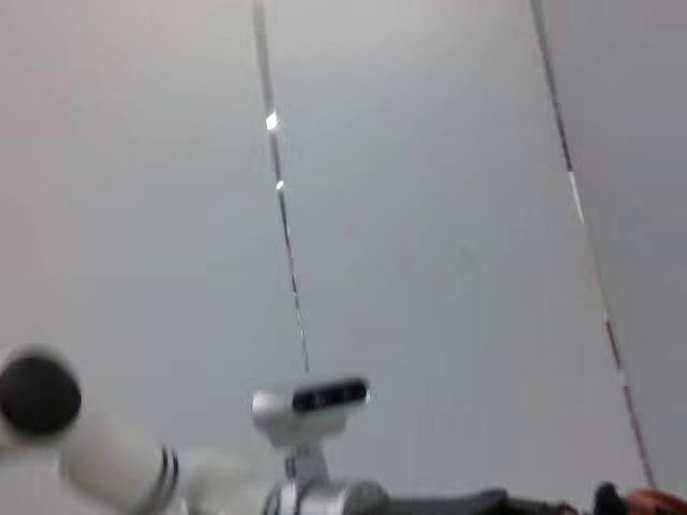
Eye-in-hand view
- How far is pixel (166, 161) from me, looking through this camera? Round it.
- 92 cm.
- Is distance camera to pixel (190, 410) smaller than 50 cm?
- No.
- depth from camera for pixel (549, 146)
Round it.
- 99 cm.
- How far away from the viewer does pixel (257, 136) sit? Round it.
- 94 cm.
- Looking at this photo, what's the depth of pixel (333, 236)? Round it.
- 93 cm.
